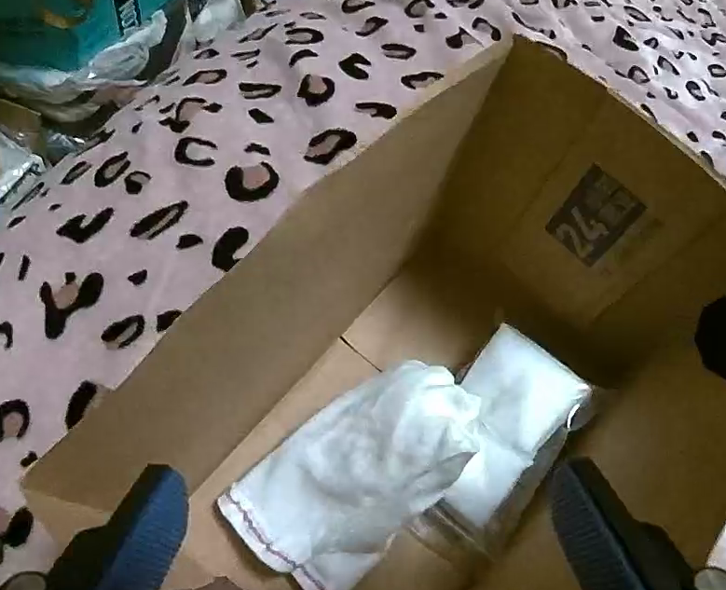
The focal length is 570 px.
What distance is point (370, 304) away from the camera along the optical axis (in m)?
0.325

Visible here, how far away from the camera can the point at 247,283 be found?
0.159m

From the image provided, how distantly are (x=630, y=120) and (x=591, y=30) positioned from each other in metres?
0.461

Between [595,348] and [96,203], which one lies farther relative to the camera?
[96,203]

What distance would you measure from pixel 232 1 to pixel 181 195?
3.196 feet

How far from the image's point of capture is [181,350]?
0.492 ft

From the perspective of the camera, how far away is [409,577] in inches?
10.28

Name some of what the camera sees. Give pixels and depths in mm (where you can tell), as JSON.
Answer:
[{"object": "teal box", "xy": [55, 40], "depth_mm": 735}, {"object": "cardboard box", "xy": [293, 289]}, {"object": "dark printed label", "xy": [599, 224], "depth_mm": 239}]

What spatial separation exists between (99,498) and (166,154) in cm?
29.0

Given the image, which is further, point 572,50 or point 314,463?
point 572,50

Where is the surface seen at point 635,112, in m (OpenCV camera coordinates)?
(0.102, -0.070, 0.193)

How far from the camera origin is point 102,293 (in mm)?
324

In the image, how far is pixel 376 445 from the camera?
23.9 centimetres

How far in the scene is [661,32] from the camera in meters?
0.633

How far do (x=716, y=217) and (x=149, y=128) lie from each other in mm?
384

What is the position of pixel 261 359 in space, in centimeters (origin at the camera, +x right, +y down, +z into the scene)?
(-3.9, 2.5, 21.8)

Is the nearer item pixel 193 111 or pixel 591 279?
pixel 591 279

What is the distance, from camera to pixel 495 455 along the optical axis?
0.265 metres
